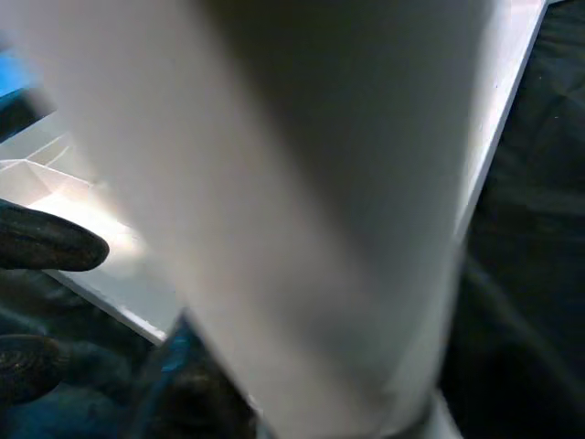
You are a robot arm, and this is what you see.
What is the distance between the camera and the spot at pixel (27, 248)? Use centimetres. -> 11.1 centimetres
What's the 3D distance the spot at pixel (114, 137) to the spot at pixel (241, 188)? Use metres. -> 0.027 metres
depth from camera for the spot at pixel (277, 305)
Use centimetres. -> 6.2 centimetres
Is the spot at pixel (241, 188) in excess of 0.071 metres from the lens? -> no
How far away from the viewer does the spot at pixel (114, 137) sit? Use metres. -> 0.065 metres
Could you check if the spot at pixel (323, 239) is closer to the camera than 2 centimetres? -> no
